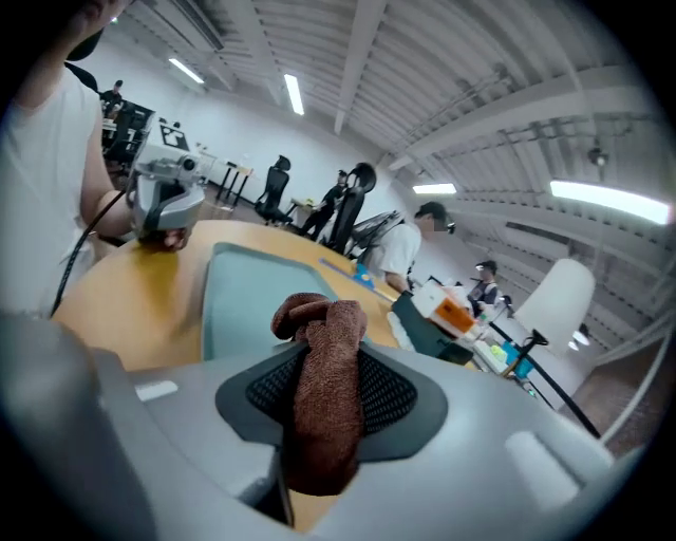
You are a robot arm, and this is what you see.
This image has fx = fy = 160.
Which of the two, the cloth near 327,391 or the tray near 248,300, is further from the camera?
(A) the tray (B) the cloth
A
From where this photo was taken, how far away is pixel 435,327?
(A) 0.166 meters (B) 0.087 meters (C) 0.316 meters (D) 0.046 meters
C
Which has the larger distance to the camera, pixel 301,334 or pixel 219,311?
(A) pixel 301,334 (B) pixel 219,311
B
